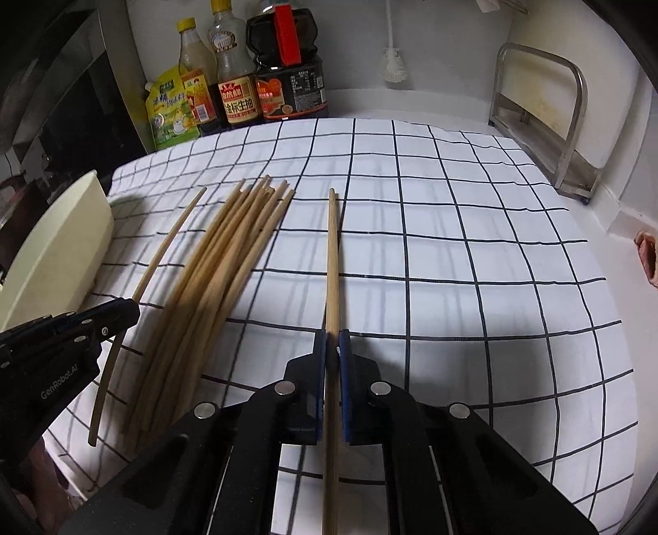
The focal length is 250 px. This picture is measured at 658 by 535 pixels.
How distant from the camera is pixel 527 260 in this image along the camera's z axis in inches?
5.65

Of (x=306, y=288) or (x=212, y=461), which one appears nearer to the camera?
(x=212, y=461)

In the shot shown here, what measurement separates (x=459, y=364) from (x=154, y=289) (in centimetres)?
22.0

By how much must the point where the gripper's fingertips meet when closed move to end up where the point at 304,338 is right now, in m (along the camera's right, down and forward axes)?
(-0.016, -0.005, 0.008)

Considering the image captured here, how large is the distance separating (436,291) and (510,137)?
1.023 ft

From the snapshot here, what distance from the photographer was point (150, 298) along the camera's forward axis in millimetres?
164

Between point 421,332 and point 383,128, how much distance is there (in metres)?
0.244

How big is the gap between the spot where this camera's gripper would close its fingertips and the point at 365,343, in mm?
18

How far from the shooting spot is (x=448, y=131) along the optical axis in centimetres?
25.2

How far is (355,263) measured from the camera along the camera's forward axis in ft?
0.537

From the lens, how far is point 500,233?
0.532 feet

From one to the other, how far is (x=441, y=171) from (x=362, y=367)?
0.211 metres

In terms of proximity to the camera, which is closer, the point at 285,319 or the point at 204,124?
the point at 285,319

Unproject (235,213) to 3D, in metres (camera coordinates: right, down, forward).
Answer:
(-0.080, -0.057, 0.199)

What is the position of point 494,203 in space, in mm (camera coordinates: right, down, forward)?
(144, -68, 180)

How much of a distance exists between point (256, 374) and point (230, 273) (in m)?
0.073

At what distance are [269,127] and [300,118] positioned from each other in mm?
49

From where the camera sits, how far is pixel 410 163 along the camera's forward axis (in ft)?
0.741

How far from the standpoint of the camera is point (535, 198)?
0.173 metres

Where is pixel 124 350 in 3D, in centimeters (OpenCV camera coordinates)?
(-15.5, 5.2, 13.8)

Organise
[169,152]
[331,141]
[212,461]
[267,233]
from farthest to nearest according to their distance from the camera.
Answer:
[169,152] → [331,141] → [267,233] → [212,461]

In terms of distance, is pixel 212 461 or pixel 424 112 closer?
pixel 212 461

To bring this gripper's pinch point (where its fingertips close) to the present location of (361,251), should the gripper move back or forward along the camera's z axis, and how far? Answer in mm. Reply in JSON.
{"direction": "forward", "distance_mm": 39}

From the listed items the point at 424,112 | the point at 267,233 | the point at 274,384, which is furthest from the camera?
the point at 424,112

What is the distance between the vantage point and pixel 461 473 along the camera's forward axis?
0.142ft

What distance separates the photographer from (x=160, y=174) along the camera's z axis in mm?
298

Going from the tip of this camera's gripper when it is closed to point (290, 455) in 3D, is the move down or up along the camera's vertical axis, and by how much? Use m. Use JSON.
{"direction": "down", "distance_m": 0.047}
